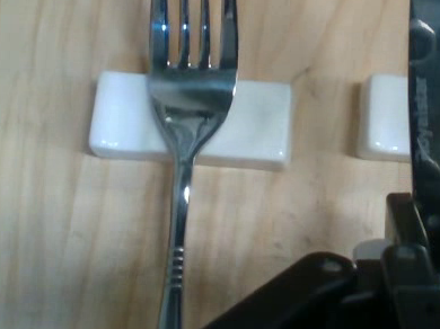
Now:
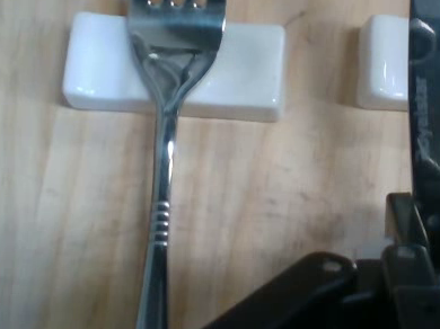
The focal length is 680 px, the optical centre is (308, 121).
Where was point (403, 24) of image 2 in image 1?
[400, 83]
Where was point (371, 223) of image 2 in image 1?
hidden
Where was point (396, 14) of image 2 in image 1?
[394, 72]
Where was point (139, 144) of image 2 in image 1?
[157, 191]
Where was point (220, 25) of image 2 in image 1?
[232, 87]
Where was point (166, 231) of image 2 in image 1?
[180, 274]
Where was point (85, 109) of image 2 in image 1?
[108, 158]
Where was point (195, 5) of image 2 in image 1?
[210, 67]
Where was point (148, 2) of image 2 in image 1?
[167, 64]
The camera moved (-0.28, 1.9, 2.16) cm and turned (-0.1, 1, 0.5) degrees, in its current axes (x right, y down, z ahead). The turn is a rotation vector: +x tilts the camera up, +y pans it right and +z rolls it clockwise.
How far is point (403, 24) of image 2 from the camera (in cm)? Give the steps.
In image 1: (400, 83)
Lens distortion: small
With the camera's turn undone = (400, 83) rotated by (0.1, -1, -0.5) degrees = (388, 81)
Parallax in y = 81 - 24 = 57 px
Pixels from centre = 81 - 121 = -40 px
Depth = (focal length · move down - pixels from centre · move ahead) / parallax = (680 · 1.9 - (-40) · 2.16) / 57 = (1292 - (-86.4)) / 57 = 1378.4 / 57 = 24.2 cm
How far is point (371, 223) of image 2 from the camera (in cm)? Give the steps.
In image 1: hidden, so can't triangulate
Depth by eye ≈ 24.0 cm
